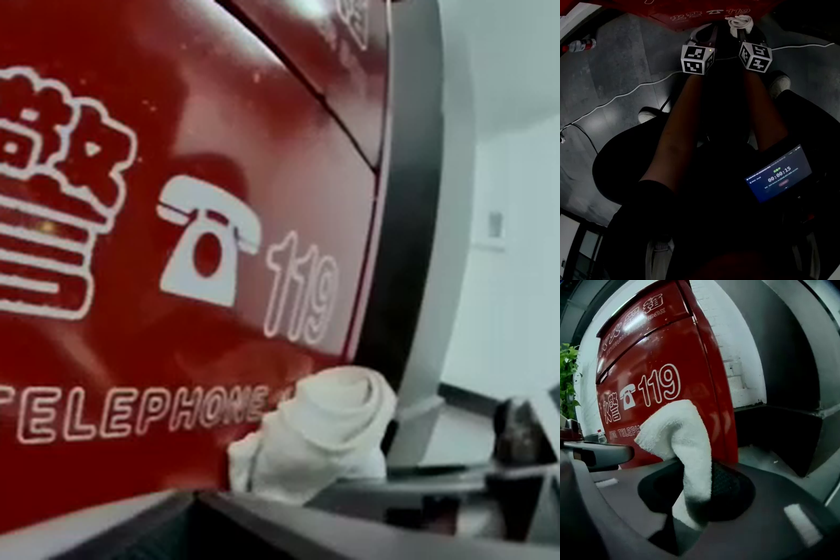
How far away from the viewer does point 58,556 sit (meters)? 0.042 m from the camera.
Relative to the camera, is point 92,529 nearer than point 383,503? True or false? True
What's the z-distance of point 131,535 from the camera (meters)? Maybe 0.059 m.
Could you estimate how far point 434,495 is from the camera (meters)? I'd estimate 0.118 m.
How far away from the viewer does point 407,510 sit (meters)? It's about 0.122 m away.
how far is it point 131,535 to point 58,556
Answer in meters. About 0.021 m apart.
